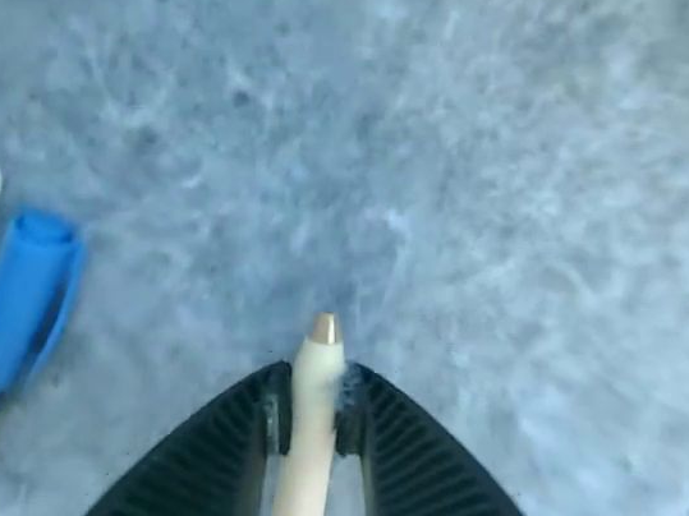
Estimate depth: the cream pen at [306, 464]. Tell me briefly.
Roughly 12.2 cm.
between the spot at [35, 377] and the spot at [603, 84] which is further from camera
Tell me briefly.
The spot at [35, 377], I'd say.
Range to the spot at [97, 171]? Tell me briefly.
About 11.6 cm from the camera.
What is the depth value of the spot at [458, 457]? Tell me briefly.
Roughly 9.6 cm from the viewpoint.
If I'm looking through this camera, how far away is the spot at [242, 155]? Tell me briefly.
11.4 cm, roughly.
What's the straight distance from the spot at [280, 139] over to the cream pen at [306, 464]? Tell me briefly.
Somewhere around 6.8 cm.
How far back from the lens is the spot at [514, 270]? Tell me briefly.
Roughly 12.1 cm from the viewpoint.
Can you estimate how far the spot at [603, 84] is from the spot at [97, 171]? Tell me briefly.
They're about 9.9 cm apart.
